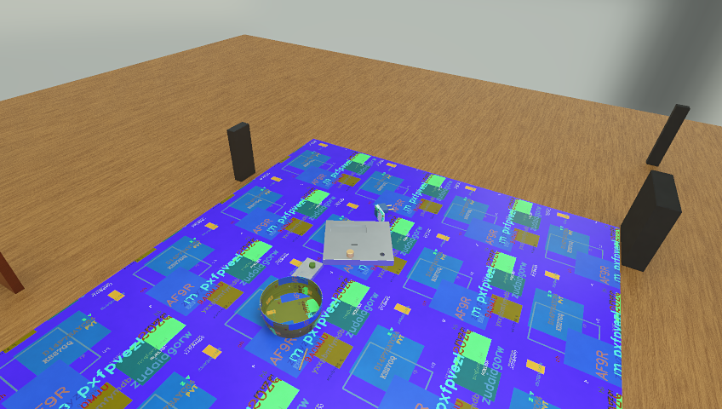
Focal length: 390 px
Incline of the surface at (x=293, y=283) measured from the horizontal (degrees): 85
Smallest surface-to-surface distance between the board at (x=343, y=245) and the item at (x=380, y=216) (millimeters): 8
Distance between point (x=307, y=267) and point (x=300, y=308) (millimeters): 121
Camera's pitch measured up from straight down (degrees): 54
